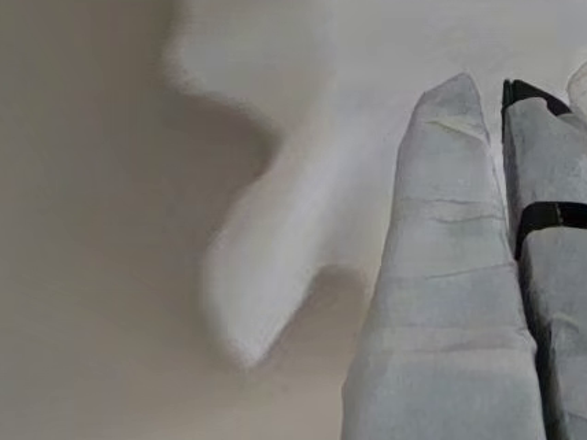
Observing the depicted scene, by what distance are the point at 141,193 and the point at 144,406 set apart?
9.3 cm

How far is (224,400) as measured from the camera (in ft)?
1.22

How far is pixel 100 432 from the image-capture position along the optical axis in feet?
1.19

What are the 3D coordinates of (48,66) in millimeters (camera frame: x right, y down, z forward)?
(-110, -71, 423)

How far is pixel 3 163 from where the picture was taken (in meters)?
0.41

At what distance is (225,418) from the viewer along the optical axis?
0.37m

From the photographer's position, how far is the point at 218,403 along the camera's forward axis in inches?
14.63

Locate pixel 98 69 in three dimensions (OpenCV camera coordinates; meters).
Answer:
(-0.089, -0.071, 0.424)

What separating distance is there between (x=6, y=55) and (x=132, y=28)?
57 millimetres

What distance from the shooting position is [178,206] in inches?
15.91

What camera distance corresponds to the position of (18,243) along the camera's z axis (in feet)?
1.30

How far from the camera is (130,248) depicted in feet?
1.30

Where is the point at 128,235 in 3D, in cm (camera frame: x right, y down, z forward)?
(-6.9, 0.6, 39.9)

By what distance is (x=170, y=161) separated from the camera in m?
0.41
